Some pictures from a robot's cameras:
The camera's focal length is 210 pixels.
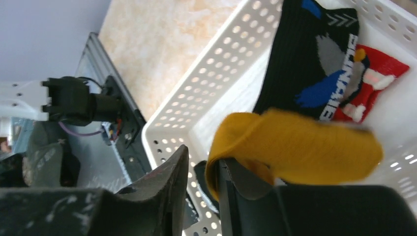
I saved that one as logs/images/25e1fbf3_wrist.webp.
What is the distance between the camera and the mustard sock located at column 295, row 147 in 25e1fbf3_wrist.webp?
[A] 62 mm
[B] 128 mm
[B] 128 mm
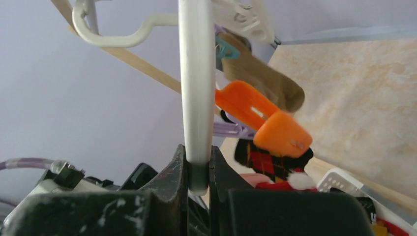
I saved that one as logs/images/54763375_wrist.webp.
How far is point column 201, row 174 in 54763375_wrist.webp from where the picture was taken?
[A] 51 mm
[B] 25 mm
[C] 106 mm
[C] 106 mm
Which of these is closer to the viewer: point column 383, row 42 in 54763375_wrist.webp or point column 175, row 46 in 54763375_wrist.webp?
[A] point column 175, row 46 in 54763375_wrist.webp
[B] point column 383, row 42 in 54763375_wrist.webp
[B] point column 383, row 42 in 54763375_wrist.webp
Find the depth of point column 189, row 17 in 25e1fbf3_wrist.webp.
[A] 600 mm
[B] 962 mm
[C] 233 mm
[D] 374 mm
[D] 374 mm
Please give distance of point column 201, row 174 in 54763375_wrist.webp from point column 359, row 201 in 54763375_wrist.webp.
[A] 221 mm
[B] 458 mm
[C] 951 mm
[B] 458 mm
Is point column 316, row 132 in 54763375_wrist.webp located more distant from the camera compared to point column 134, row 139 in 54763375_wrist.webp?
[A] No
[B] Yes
[A] No
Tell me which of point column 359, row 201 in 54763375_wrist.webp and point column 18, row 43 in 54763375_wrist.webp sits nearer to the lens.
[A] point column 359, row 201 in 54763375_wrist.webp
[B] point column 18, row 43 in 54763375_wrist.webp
[A] point column 359, row 201 in 54763375_wrist.webp
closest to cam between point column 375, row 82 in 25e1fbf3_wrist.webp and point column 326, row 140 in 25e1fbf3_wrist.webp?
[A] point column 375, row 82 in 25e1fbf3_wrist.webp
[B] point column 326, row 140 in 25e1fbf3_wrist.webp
[B] point column 326, row 140 in 25e1fbf3_wrist.webp
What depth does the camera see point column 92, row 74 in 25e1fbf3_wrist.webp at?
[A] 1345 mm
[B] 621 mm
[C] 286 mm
[B] 621 mm
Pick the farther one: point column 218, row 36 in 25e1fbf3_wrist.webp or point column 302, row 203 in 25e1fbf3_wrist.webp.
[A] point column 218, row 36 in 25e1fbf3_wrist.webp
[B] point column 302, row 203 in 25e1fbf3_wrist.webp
[A] point column 218, row 36 in 25e1fbf3_wrist.webp
